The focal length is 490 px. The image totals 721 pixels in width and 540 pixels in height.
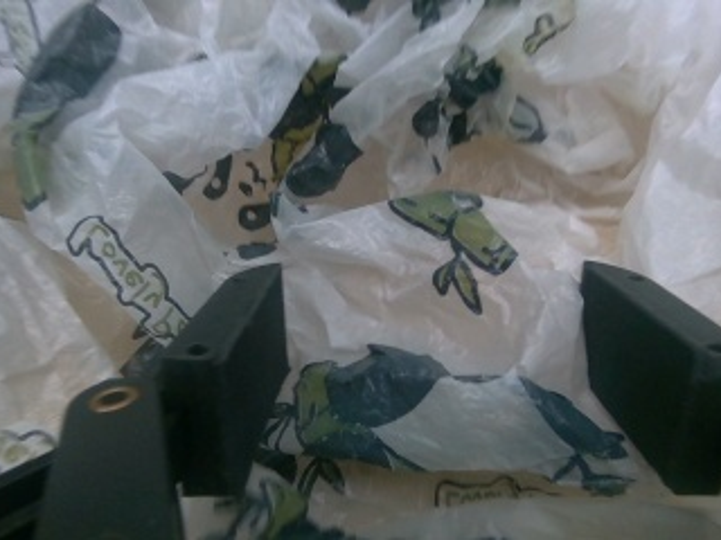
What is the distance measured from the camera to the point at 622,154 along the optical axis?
12.8 centimetres

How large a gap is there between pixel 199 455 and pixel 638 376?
70 mm

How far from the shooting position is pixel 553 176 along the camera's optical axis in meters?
0.128

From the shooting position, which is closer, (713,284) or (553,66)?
(713,284)

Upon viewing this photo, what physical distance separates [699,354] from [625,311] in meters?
0.016

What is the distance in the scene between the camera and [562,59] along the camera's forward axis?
0.130m

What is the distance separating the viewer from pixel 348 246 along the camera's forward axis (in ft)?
0.350

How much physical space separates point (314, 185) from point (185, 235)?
32mm

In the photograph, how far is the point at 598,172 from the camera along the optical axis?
0.126 metres

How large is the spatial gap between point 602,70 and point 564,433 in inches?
4.02

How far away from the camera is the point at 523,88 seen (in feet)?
0.422

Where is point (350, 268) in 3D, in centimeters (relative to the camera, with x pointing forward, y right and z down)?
(10.6, -0.2, 0.0)

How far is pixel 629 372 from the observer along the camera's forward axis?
81 mm

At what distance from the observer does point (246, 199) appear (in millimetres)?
119

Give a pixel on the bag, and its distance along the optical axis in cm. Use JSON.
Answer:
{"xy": [431, 394], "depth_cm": 8.7}

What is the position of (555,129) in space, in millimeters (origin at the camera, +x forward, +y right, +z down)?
(130, 53, -38)

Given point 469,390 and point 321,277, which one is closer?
point 469,390

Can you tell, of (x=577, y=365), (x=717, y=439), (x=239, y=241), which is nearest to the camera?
(x=717, y=439)
